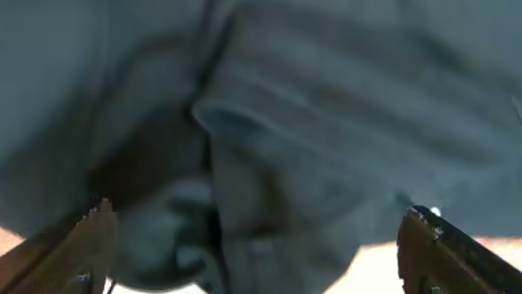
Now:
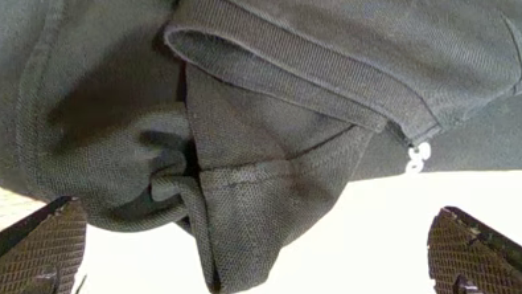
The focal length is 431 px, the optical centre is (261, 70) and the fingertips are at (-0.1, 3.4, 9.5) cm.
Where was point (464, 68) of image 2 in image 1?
[471, 143]
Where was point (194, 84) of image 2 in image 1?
[219, 154]
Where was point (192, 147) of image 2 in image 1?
[215, 217]
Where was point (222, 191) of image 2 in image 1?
[242, 258]
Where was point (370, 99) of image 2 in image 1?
[380, 172]
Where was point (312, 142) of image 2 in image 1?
[325, 212]
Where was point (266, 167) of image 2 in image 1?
[282, 237]
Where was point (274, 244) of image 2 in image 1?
out of view
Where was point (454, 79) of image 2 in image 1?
[462, 153]
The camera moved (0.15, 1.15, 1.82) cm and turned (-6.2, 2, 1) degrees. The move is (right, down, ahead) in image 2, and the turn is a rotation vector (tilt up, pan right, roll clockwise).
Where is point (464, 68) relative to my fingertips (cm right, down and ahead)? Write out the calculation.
In image 1: (471, 143)
Lens distortion: small
With the camera's turn undone = (471, 143) rotated by (6.2, -2, -1) degrees = (451, 91)
Shift in y = 91 - 68 = 23 px
Pixels from centre = 91 - 70 = 21 px
Depth = (focal length * move down - pixels from centre * move ahead) / shift = (431 * 1.15 - 21 * 1.82) / 23 = (495.65 - 38.22) / 23 = 457.43 / 23 = 19.9 cm
Right of the camera = (x - centre x) * depth / focal length = (464 - 261) * 19.9 / 431 = 9.4 cm
Down from the camera = (y - centre y) * depth / focal length = (68 - 70) * 19.9 / 431 = -0.1 cm
From the fingertips = (right, down, depth) - fingertips = (9.4, -0.1, 19.9) - (-0.1, 3.4, 9.5) = (9.5, -3.5, 10.4) cm
Would the fingertips close on that exact spot? no
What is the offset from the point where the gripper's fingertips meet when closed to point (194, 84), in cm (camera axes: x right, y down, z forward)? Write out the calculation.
In image 1: (219, 154)
Lens distortion: small
With the camera's turn undone = (219, 154) rotated by (6.2, -2, -1) degrees = (206, 107)
Shift in y = 107 - 84 = 23 px
Pixels from centre = 107 - 70 = 37 px
Depth = (focal length * move down - pixels from centre * move ahead) / shift = (431 * 1.15 - 37 * 1.82) / 23 = (495.65 - 67.34) / 23 = 428.31 / 23 = 18.6 cm
Right of the camera = (x - centre x) * depth / focal length = (194 - 261) * 18.6 / 431 = -2.9 cm
Down from the camera = (y - centre y) * depth / focal length = (84 - 70) * 18.6 / 431 = 0.6 cm
From the fingertips = (right, down, depth) - fingertips = (-2.9, 0.6, 18.6) - (-0.1, 3.4, 9.5) = (-2.8, -2.8, 9.1) cm
Would the fingertips close on that exact spot? no
